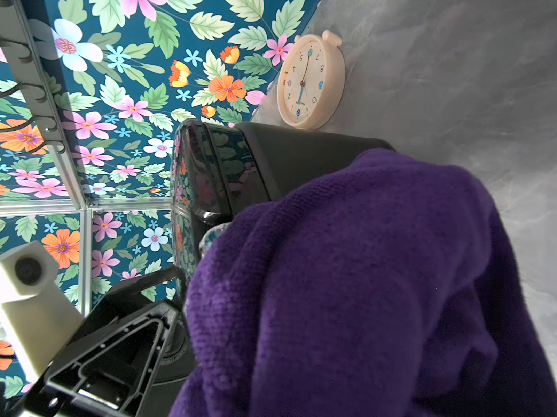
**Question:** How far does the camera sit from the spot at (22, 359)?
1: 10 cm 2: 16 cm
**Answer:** 2

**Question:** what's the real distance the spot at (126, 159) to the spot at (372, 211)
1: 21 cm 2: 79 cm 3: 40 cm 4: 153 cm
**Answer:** 2

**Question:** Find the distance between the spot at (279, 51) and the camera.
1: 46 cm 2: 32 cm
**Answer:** 1

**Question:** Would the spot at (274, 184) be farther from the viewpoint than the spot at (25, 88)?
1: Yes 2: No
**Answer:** 2

